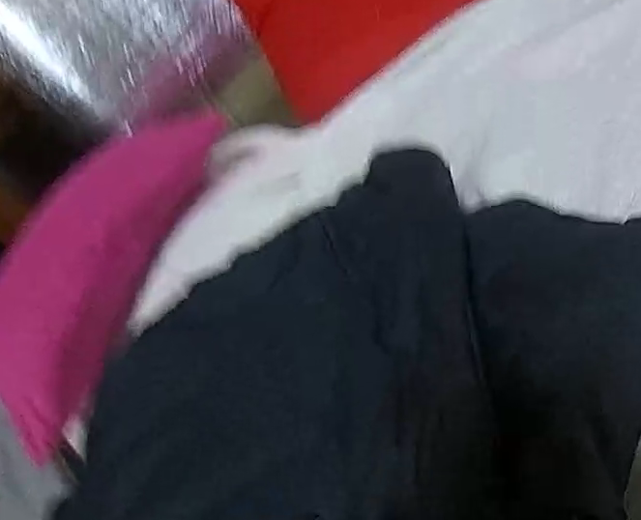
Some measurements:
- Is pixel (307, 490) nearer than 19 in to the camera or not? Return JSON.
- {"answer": true}
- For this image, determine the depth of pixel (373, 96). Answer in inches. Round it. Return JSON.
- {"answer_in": 24}
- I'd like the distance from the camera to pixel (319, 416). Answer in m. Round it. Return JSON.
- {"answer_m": 0.23}
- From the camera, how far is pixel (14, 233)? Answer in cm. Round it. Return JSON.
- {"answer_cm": 94}
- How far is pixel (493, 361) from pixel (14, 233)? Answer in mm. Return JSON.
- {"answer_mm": 972}
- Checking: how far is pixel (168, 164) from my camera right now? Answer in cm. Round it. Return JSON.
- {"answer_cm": 59}
